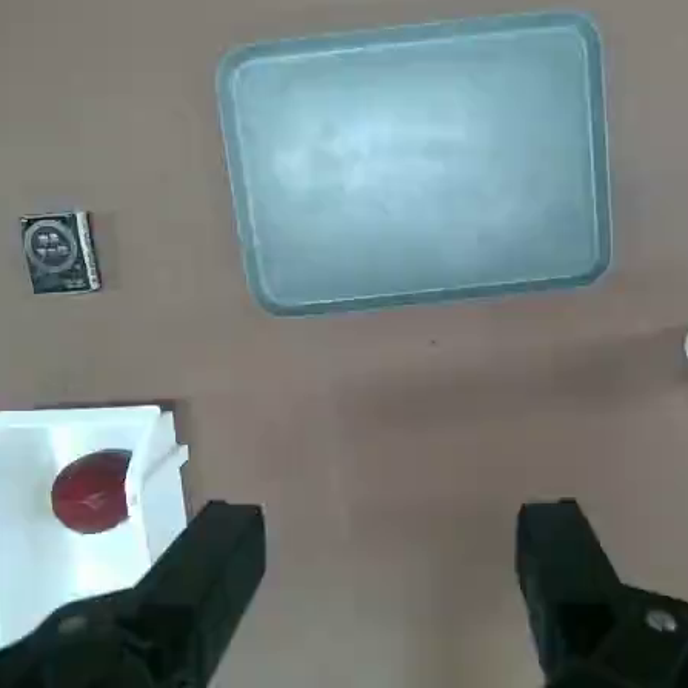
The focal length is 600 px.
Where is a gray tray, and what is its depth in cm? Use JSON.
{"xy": [416, 163], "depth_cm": 55.8}
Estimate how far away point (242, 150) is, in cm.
55.5
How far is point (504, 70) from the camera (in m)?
0.542
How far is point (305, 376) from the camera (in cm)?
59.9
